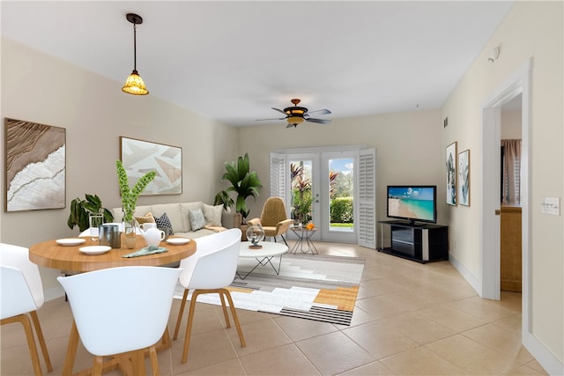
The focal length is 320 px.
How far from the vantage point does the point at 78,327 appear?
1.45 meters

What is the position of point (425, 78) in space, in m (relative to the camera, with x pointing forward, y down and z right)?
(4.30, -1.49, 1.95)

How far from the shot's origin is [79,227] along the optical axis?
136 inches

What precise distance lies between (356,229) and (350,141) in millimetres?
1888

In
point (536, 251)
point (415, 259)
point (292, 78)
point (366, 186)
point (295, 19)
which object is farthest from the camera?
point (366, 186)

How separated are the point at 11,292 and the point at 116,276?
2.60 ft

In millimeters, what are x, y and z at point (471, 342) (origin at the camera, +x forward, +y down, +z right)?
(2424, 1185, 1459)

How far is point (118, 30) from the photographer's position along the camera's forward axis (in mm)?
2908

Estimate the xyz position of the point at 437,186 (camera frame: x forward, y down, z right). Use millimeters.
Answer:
(6039, -34, 2978)

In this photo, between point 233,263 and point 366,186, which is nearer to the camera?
point 233,263

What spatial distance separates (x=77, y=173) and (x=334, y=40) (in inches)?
130

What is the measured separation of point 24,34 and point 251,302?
3.43 metres

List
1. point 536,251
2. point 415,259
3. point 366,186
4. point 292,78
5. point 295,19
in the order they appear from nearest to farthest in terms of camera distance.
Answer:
point 536,251 < point 295,19 < point 292,78 < point 415,259 < point 366,186

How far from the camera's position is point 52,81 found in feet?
11.4

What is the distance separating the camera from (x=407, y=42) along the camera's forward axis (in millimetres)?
3203

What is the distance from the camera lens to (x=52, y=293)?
3.45 m

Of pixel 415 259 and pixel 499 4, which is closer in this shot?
pixel 499 4

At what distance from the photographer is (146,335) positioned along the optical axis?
1.54 meters

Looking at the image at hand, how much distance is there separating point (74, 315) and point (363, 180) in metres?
5.60

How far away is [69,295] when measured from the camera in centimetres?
142

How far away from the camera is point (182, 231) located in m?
5.02

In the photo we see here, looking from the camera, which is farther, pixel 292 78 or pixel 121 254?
pixel 292 78

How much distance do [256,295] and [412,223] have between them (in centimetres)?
326
